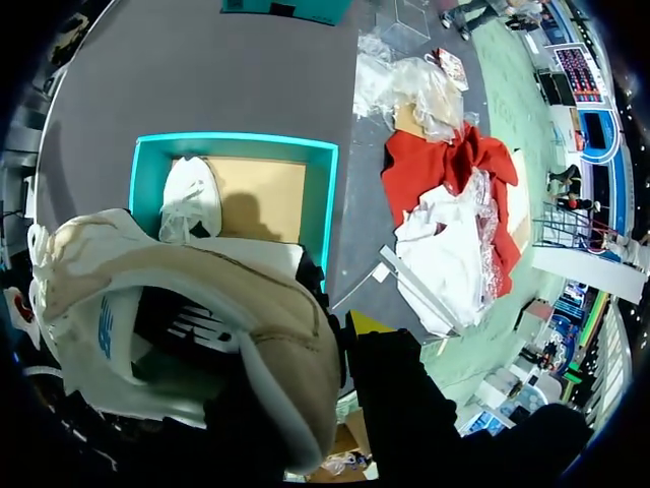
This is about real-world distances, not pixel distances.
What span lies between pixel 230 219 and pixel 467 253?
1854mm

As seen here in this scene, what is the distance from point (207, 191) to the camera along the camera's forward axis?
313 millimetres

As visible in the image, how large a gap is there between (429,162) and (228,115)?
4.747 ft

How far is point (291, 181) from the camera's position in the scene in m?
0.403

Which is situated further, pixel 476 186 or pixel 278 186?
pixel 476 186

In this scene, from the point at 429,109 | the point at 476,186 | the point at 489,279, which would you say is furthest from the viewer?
the point at 489,279

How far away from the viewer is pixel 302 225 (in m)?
0.407

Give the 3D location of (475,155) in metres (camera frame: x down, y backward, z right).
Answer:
(-0.610, -1.287, 1.137)

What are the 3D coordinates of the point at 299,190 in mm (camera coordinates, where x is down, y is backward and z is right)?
(-85, -410, -55)

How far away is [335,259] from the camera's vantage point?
18.69 inches

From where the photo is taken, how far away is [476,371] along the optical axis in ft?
8.841

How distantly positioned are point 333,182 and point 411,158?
1.265m

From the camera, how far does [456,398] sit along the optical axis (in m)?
2.683

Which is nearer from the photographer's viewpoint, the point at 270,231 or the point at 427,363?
the point at 270,231

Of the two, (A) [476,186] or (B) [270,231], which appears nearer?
(B) [270,231]

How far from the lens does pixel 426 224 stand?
1.405 meters

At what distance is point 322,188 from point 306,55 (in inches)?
13.62

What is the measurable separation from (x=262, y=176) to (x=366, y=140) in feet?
3.457

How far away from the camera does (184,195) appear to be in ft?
0.934

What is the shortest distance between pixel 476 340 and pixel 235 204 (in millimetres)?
3399

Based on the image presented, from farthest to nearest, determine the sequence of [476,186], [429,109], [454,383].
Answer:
[454,383] → [476,186] → [429,109]

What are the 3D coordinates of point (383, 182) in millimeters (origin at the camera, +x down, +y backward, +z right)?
(-336, -1331, 360)

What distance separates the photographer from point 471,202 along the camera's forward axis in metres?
1.418
